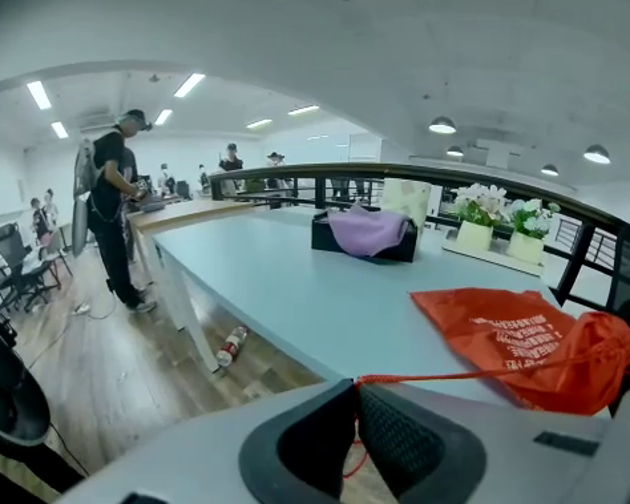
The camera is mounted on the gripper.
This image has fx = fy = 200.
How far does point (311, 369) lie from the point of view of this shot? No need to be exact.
7 in
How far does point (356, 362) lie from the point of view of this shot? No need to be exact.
7 in
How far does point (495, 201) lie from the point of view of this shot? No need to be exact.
16 in
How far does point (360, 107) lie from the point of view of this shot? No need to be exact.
134 in
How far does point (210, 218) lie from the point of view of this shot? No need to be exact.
51 in
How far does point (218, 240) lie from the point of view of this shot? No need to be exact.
23 in
